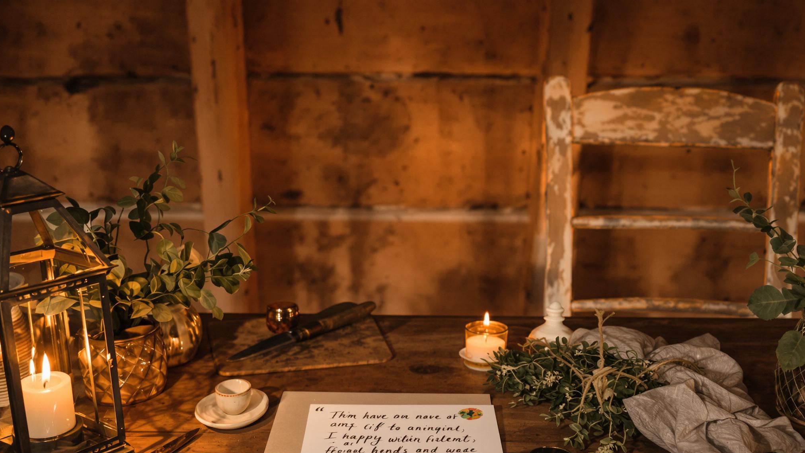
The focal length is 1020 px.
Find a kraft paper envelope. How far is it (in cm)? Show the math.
Location: (303, 403)
Edge pixels: (273, 425), (487, 393)
Size in pixels = √((487 - 273)² + (425 - 393)²) = 216 px
True size ≈ 19.7 cm
Depth = focal length · true size / size in pixels = 1020 · 19.7 / 216 = 93.0 cm
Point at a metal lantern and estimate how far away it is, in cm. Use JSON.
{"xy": [30, 334], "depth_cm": 88.7}
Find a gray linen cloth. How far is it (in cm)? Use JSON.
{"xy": [702, 410], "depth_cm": 84.1}
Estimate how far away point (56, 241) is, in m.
0.848
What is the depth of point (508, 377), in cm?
95.2
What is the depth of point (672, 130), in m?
1.223
